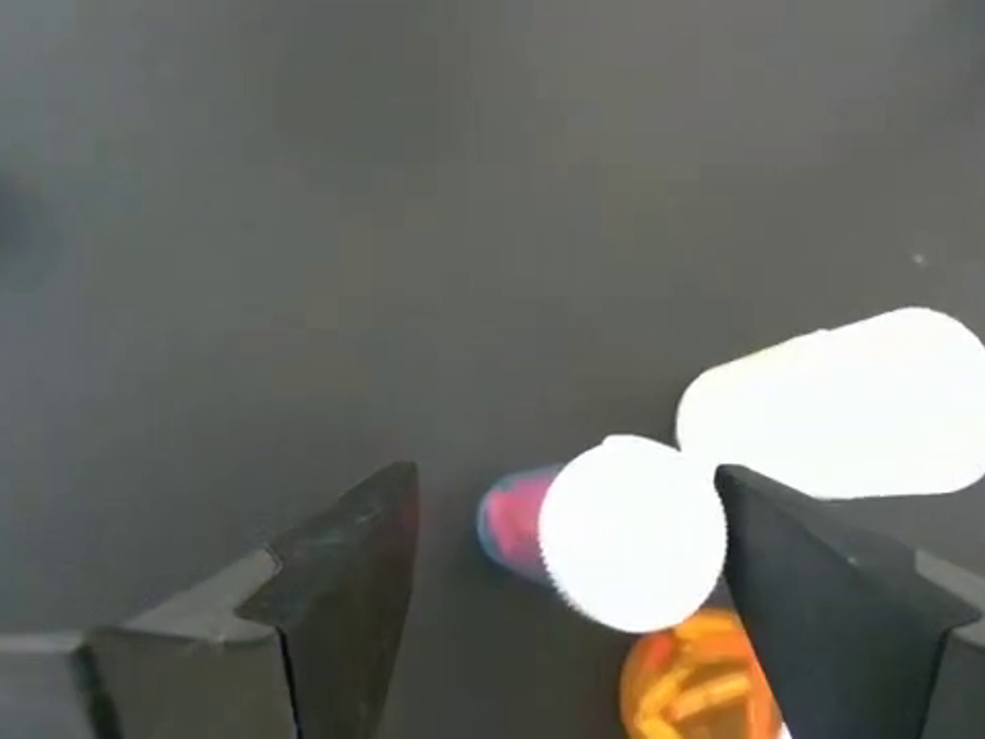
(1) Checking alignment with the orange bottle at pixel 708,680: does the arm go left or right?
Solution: right
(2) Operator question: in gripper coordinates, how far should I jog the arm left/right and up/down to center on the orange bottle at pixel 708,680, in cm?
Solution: right 3.4cm, then down 5.8cm
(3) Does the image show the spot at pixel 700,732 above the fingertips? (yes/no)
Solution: no
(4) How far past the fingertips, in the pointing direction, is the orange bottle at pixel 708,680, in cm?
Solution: ~1.8cm
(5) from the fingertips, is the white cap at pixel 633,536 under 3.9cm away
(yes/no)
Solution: yes
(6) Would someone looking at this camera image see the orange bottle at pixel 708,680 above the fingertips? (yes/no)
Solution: no
